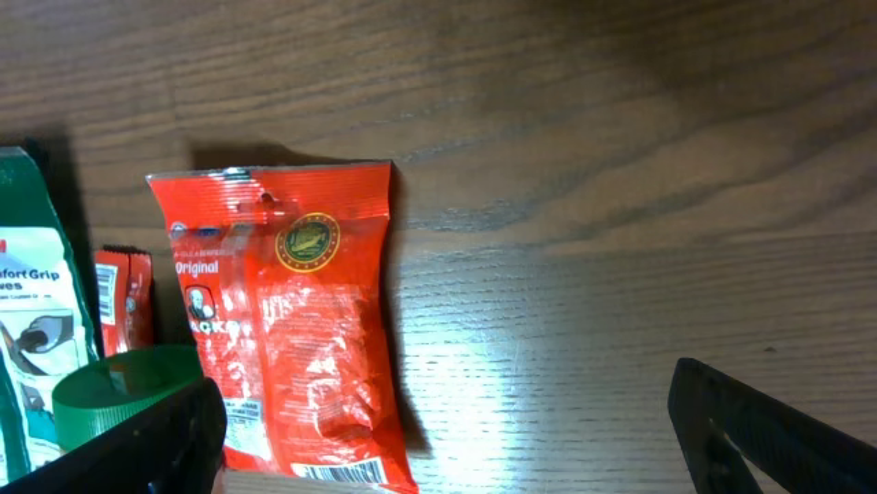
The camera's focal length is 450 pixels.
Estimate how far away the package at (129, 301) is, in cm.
24.7
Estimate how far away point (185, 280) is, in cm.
20.1
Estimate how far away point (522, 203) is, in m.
0.190
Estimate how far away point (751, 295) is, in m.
0.177
